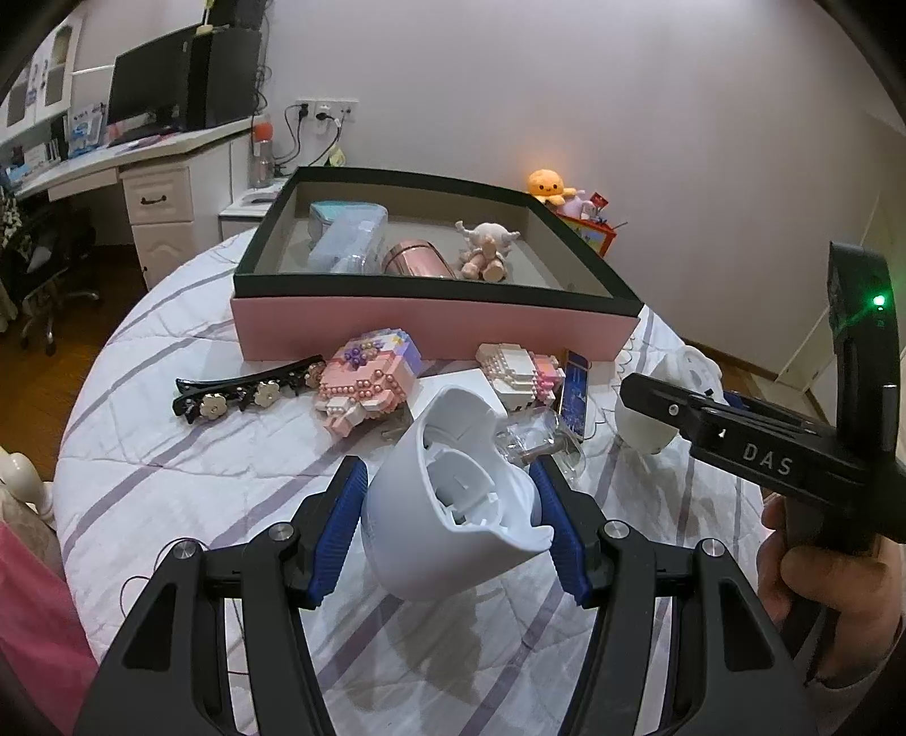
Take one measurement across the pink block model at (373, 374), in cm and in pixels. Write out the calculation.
Physical size ≈ 6.1 cm
Endpoints: (315, 404), (417, 353)
Size in pixels = √((417 - 315)² + (404 - 353)²) = 114 px
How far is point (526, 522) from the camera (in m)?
0.087
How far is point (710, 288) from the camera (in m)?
1.519
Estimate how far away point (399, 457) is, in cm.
9.1
